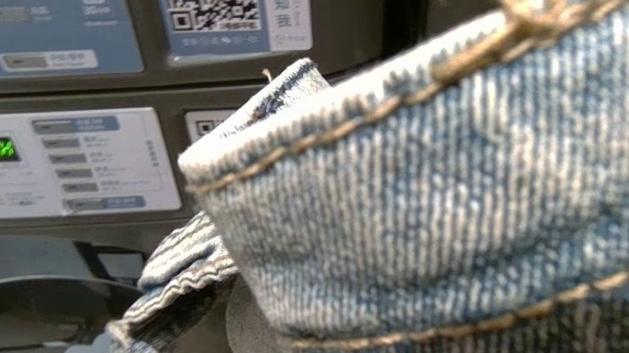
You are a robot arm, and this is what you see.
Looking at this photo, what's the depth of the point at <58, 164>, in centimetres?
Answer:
Roughly 47.2 cm.
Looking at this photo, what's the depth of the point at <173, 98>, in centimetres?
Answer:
Roughly 43.9 cm.
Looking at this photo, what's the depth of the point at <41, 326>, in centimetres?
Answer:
Roughly 64.1 cm.
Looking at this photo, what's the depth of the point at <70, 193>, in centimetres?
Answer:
Roughly 49.1 cm.
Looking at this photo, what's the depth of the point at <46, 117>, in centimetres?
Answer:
Roughly 44.5 cm.
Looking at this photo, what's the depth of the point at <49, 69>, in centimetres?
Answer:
Roughly 41.9 cm.
